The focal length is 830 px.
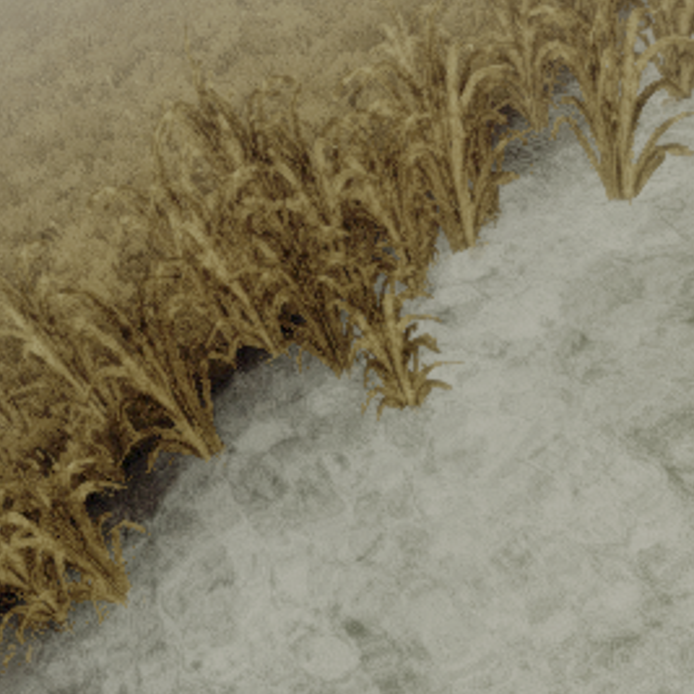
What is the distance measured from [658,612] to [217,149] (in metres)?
4.21

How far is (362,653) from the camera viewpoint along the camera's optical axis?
4585 millimetres

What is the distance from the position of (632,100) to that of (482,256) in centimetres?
157

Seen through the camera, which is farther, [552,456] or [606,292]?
[606,292]

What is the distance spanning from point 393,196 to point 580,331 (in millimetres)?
1569

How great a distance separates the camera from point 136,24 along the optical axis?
12.7 metres

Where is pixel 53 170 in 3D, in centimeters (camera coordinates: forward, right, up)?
(973, -356, 215)

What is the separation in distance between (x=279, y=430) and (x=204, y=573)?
1.11 metres

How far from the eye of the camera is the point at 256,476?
5.60 m

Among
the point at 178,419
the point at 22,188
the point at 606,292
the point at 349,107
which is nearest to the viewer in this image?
the point at 178,419

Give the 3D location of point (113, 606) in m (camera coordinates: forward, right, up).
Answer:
(5.21, -1.46, -1.59)

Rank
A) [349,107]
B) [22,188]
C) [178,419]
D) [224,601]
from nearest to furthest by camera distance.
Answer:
[224,601] < [178,419] < [349,107] < [22,188]

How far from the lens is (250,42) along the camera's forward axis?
397 inches

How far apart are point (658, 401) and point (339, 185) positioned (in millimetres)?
2348

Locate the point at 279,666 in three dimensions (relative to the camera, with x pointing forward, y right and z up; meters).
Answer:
(4.68, -0.38, -1.73)

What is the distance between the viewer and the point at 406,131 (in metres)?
5.67

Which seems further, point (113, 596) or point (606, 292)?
point (606, 292)

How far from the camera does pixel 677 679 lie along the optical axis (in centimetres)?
408

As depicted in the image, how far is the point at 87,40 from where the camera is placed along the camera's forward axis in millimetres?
12729

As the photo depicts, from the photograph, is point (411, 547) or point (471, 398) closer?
point (411, 547)

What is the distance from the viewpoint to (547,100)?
6761 millimetres

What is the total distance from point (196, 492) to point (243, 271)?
1560 mm

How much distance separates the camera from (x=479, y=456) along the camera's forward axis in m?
5.22
